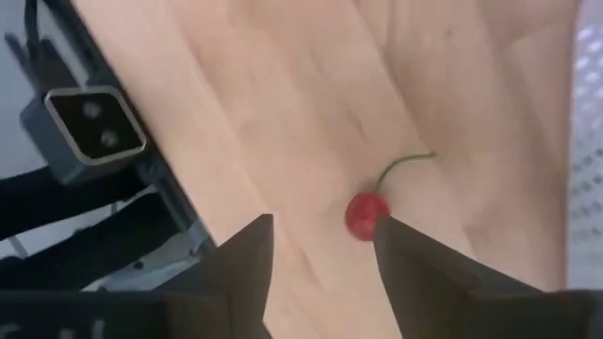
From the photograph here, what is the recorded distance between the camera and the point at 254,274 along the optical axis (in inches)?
2.94

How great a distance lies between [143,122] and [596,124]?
0.250 m

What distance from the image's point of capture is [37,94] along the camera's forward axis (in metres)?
0.165

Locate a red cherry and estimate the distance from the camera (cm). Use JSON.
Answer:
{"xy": [366, 212], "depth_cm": 16.2}

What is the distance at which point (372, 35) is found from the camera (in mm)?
153

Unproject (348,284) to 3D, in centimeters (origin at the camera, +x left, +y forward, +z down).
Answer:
(-3.2, 19.7, 7.3)

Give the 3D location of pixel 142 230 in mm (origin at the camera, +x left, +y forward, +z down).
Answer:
(116, 226, 43)

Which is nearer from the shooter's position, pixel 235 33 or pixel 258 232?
pixel 258 232

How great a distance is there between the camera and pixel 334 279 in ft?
0.652

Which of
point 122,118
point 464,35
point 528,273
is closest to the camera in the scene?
point 464,35

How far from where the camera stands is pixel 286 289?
21.2cm

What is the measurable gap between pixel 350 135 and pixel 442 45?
6.2 centimetres

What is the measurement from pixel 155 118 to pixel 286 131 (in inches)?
3.61

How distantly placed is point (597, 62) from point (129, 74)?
251 millimetres

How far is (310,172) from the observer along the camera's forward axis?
0.599 feet

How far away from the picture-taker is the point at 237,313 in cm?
6.2

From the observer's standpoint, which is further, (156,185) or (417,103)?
(156,185)

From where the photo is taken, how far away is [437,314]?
6.7 cm
